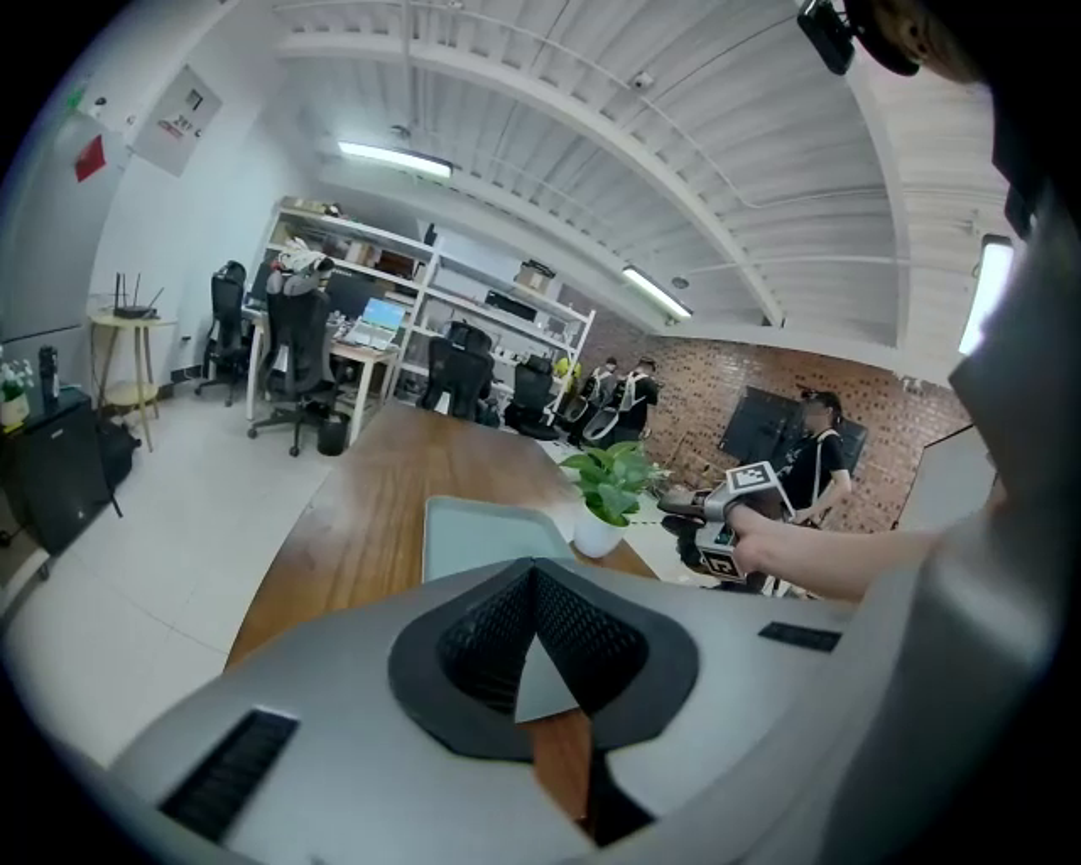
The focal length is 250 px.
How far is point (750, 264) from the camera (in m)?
1.759
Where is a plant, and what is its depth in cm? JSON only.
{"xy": [598, 473], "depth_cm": 45.2}
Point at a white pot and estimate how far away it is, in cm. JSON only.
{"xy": [595, 536], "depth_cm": 42.7}
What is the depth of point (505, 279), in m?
2.711
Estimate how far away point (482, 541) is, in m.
0.385
